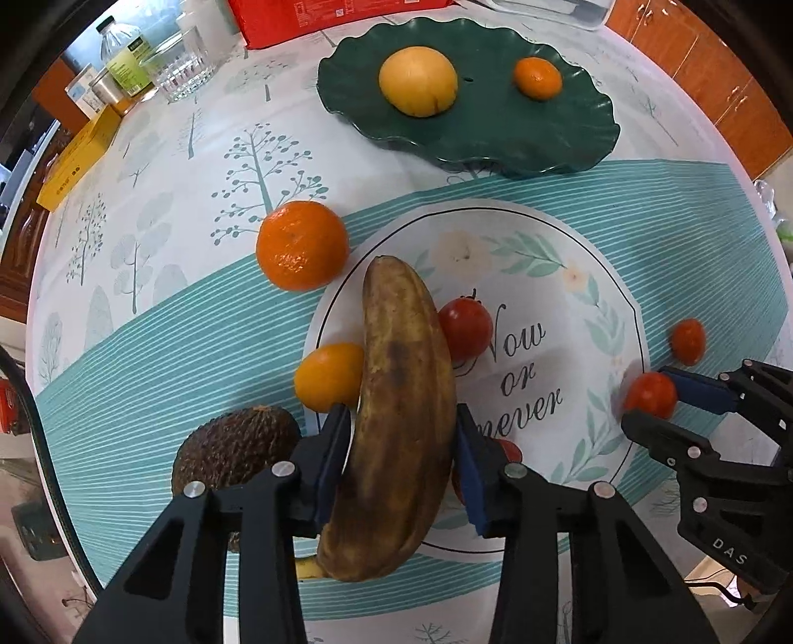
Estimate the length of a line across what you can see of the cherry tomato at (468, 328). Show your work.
Real span ~ 2.7 cm
Opposite edges: (458, 298), (477, 356)
Span in pixels = sqrt((477 - 458)**2 + (356 - 298)**2) = 61 px
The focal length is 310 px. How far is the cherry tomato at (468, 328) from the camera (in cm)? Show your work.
Distance from the camera = focal length * real span / span in pixels = 310 * 2.7 / 61 = 13.7 cm
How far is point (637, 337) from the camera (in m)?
0.145
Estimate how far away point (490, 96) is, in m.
0.175
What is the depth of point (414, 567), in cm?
12.9
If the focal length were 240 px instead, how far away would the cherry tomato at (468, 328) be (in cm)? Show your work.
Distance from the camera = focal length * real span / span in pixels = 240 * 2.7 / 61 = 10.6 cm
